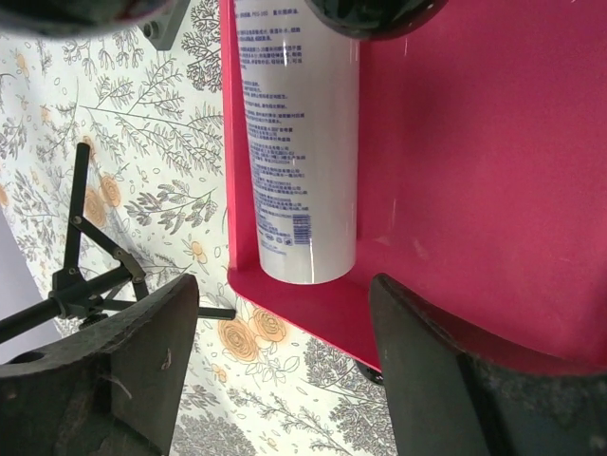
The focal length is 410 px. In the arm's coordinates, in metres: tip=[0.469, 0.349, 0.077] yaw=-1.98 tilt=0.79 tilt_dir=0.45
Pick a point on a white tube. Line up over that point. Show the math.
White tube: at (297, 56)
Spot straight below the gripper: (316, 261)
Error right in the picture ≈ -0.003 m
Error up in the picture ≈ 0.076 m
Picture right, in the arm's axes = (cos(yaw), sin(yaw)) = (cos(-1.98), sin(-1.98)) = (-0.398, -0.917)
Picture up, in the arm's axes = (-sin(yaw), cos(yaw)) = (0.917, -0.398)
Move = error right * picture right + error up * picture up = -0.003 * (-0.398, -0.917) + 0.076 * (0.917, -0.398) = (0.071, -0.027) m
New position = tip + move = (0.469, 0.349) + (0.071, -0.027) = (0.540, 0.322) m
Length of the move = sqrt(0.071^2 + (-0.027)^2) = 0.076 m
Lined up already (within 0.02 m)? 0.076 >= 0.02, so no
